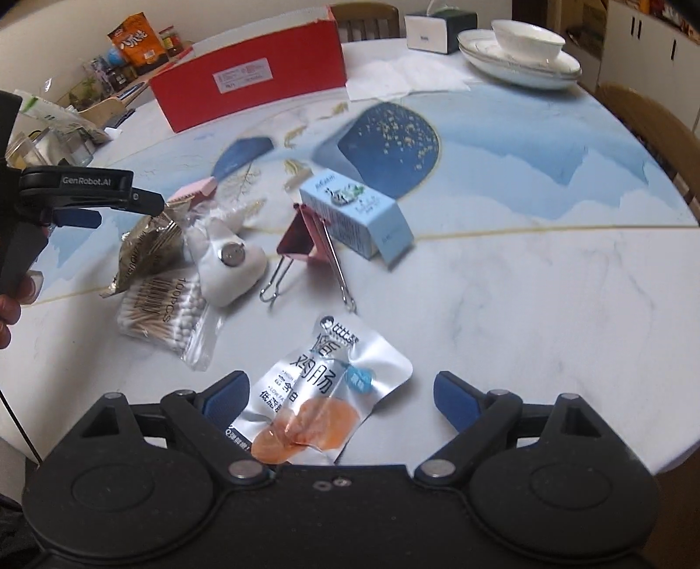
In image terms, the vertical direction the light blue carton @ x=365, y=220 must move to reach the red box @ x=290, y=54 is up.
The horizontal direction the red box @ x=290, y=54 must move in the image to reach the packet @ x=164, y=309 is left.
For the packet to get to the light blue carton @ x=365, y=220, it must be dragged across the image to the right.
